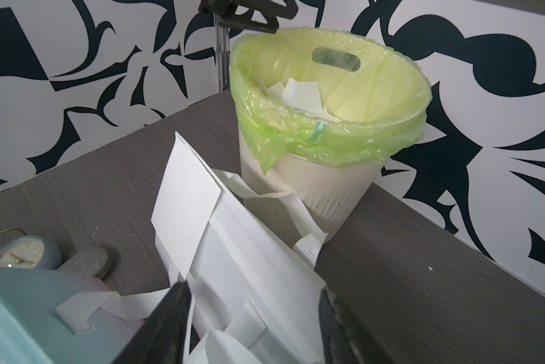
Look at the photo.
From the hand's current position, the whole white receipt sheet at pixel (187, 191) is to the left.
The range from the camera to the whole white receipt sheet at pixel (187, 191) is 10.0 inches.
